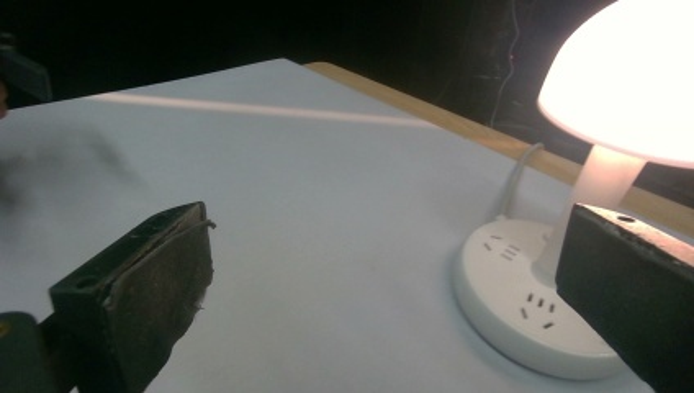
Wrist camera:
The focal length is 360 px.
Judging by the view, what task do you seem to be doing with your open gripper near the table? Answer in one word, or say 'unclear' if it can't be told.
Unclear

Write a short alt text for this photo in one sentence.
A lit white mushroom-shaped lamp with power sockets in its base stands on a pale table, seen between two dark gripper fingers.

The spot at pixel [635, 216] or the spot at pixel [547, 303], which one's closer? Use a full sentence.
Of the spot at pixel [635, 216] and the spot at pixel [547, 303], the one nearer the lens is the spot at pixel [547, 303].

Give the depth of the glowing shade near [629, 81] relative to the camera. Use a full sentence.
Along the camera's viewing axis, the glowing shade near [629, 81] is 5.6 inches out.

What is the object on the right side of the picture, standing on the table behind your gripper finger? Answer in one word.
Lamp

